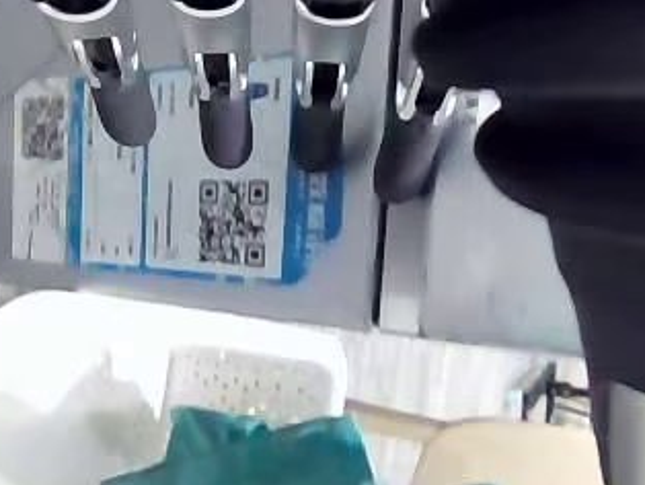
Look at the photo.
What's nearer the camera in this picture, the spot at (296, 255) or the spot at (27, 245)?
the spot at (296, 255)
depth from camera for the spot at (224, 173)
approx. 0.214 m
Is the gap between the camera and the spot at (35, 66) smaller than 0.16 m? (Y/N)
N
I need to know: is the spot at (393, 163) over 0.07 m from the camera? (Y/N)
Y
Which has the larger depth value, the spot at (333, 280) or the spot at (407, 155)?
the spot at (333, 280)
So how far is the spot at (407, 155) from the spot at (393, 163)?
approx. 0.006 m
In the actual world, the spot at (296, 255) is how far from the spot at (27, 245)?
approx. 0.135 m
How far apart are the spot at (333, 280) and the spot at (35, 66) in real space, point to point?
approx. 0.162 m
